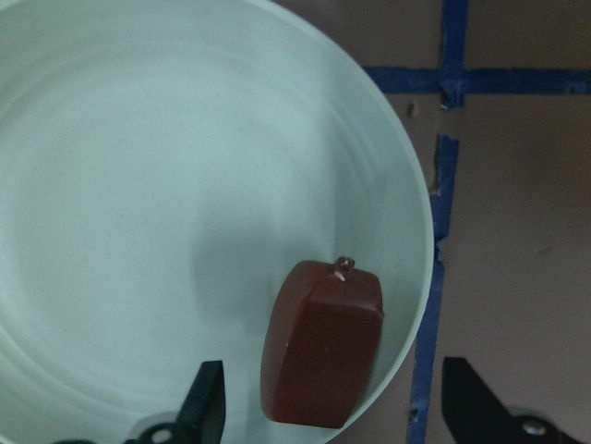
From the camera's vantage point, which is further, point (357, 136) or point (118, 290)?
point (118, 290)

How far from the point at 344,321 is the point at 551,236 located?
0.368 feet

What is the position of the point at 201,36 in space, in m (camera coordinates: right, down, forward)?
(-0.033, -0.064, 0.147)

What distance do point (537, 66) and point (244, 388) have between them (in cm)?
18.5

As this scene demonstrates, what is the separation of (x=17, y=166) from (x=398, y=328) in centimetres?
16.1

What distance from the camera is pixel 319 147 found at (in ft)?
0.55

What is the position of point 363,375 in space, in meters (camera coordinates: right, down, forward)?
(0.024, 0.055, 0.154)

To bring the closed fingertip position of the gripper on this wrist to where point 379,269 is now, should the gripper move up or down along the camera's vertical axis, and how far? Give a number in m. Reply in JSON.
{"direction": "up", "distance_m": 0.039}

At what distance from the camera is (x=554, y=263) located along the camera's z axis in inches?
7.80

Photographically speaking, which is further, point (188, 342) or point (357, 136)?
point (188, 342)

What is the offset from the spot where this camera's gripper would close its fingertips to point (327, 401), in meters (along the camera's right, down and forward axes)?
(-0.002, 0.008, -0.004)

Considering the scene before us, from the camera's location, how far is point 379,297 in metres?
0.15

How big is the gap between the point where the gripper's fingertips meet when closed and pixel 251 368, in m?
0.05

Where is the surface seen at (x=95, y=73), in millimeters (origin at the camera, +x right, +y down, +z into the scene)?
(-72, -54, 153)

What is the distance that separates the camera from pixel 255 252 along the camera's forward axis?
7.12 inches

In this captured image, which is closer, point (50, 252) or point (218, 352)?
point (50, 252)

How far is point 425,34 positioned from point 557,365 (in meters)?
0.17

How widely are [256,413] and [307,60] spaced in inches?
5.98

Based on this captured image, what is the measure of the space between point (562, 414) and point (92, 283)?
24.3 cm

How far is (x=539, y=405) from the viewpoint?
22.3 centimetres

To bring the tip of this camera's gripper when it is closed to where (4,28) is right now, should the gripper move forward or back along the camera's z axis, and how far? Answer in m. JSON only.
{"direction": "back", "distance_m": 0.026}

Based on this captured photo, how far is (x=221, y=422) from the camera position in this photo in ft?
0.47

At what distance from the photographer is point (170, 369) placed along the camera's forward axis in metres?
0.19

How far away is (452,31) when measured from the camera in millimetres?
164

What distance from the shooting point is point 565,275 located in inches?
7.89
